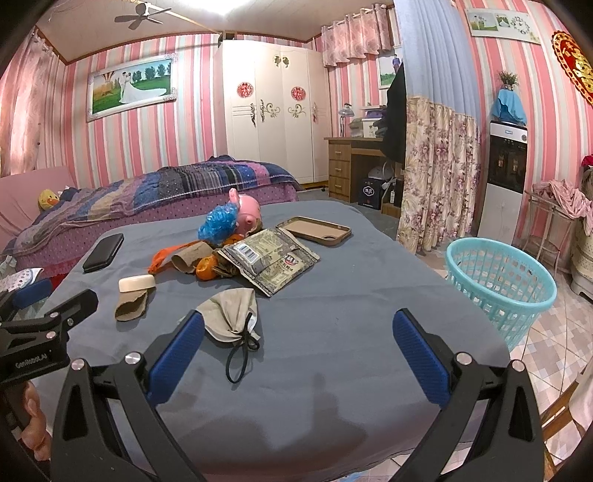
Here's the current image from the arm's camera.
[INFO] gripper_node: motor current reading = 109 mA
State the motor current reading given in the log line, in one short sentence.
The motor current reading is 109 mA.
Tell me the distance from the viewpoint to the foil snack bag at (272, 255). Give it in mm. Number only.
324
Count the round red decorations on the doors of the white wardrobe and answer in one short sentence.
There are two round red decorations on the wardrobe doors.
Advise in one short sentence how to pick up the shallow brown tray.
Grip the tray by its raised rim and keep it level as you lift it.
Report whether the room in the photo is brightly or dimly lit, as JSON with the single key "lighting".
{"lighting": "bright"}
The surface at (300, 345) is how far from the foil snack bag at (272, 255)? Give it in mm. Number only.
146
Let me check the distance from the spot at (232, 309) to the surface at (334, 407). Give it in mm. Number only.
144
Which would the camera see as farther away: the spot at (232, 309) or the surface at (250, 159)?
surface at (250, 159)
